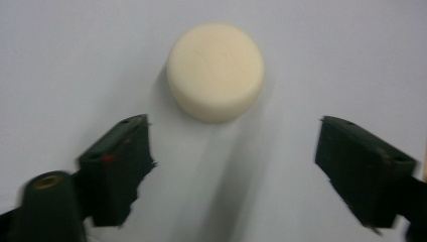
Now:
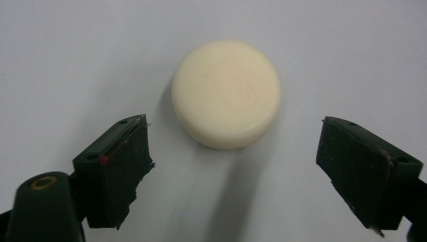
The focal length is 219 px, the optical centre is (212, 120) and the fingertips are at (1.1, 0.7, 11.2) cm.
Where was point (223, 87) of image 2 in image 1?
[213, 62]
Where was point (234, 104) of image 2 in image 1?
[221, 77]
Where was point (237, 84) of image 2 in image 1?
[225, 60]
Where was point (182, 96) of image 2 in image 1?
[176, 69]
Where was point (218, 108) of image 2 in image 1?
[208, 80]
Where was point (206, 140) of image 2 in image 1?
[200, 112]
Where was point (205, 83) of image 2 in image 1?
[198, 58]
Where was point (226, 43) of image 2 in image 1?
[218, 26]
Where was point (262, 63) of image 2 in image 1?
[249, 44]
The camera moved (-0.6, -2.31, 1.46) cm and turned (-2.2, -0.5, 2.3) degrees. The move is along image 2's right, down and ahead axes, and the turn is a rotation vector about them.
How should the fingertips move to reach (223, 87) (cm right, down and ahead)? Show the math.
Match in image 1: (213, 62)
Lens distortion: small
With the camera's turn undone = (213, 62) rotated by (2.2, 0.5, -2.3) degrees = (212, 53)
Parallax in y = 53 − 87 = -34 px
Pixels from centre = 53 − 120 = -67 px
Depth = (focal length × move down − pixels from centre × move ahead) / parallax = (219 × (-2.31) − (-67) × 1.46) / (-34) = (-505.89 − (-97.82)) / (-34) = -408.07 / (-34) = 12.0 cm
Right of the camera = (x − centre x) × depth / focal length = (223 − 212) × 12.0 / 219 = 0.6 cm
Down from the camera = (y − centre y) × depth / focal length = (87 − 120) × 12.0 / 219 = -1.8 cm
Offset = (right, down, depth) − fingertips = (0.6, -1.8, 12.0) − (1.1, 0.7, 11.2) = (-0.5, -2.5, 0.8) cm
Between the fingers? no
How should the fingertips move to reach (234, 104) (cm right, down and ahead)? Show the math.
Match in image 1: (221, 77)
Lens distortion: small
With the camera's turn undone = (221, 77) rotated by (2.2, 0.5, -2.3) degrees = (221, 68)
Parallax in y = 68 − 104 = -36 px
Pixels from centre = 68 − 120 = -52 px
Depth = (focal length × move down − pixels from centre × move ahead) / parallax = (219 × (-2.31) − (-52) × 1.46) / (-36) = (-505.89 − (-75.92)) / (-36) = -429.97 / (-36) = 11.9 cm
Right of the camera = (x − centre x) × depth / focal length = (234 − 212) × 11.9 / 219 = 1.2 cm
Down from the camera = (y − centre y) × depth / focal length = (104 − 120) × 11.9 / 219 = -0.9 cm
Offset = (right, down, depth) − fingertips = (1.2, -0.9, 11.9) − (1.1, 0.7, 11.2) = (0.1, -1.6, 0.7) cm
Between the fingers? maybe
